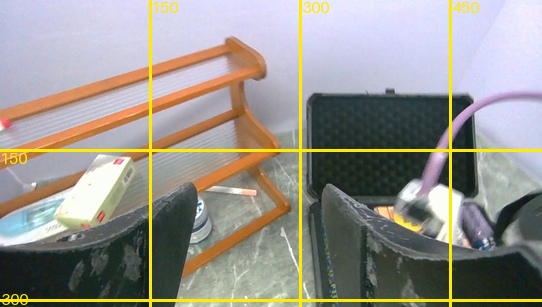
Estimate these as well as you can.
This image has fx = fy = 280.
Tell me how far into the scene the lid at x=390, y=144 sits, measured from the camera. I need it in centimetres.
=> Seen from the camera, the lid at x=390, y=144 lies at a depth of 56.2 cm.
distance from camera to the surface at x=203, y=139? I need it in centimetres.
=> The distance from the camera to the surface at x=203, y=139 is 50.8 cm.
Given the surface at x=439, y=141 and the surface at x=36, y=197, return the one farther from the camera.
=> Of the pair the surface at x=439, y=141 and the surface at x=36, y=197, the one farther out is the surface at x=439, y=141.
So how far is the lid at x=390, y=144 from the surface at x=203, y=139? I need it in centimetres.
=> A string stretched from the lid at x=390, y=144 to the surface at x=203, y=139 would measure 37.2 cm.
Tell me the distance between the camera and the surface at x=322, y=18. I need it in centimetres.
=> From the look of it, the surface at x=322, y=18 is 57.7 cm from the camera.
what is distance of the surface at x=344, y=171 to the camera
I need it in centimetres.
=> Along the camera's viewing axis, the surface at x=344, y=171 is 55.8 cm out.
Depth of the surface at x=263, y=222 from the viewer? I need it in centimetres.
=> The estimated depth of the surface at x=263, y=222 from the camera is 53.4 cm.
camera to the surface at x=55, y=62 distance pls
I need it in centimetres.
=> From the viewpoint of this photo, the surface at x=55, y=62 is 49.0 cm away.
